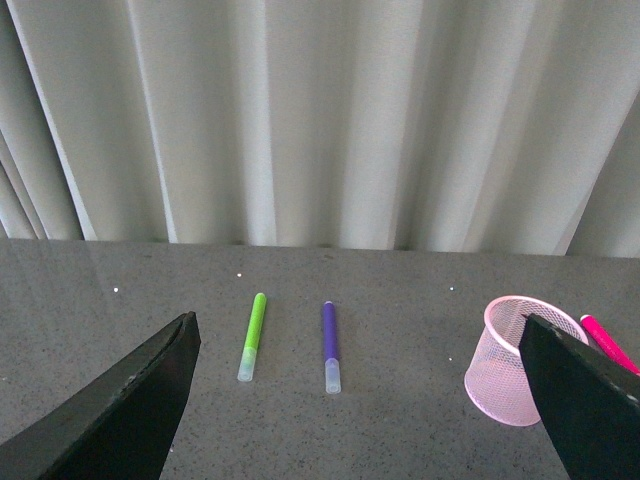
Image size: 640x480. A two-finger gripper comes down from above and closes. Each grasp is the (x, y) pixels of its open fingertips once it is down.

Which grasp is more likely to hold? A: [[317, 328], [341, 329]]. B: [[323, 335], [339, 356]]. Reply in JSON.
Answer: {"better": "A", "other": "too_narrow"}

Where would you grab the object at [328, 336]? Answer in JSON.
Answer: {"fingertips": [[314, 345], [347, 345]]}

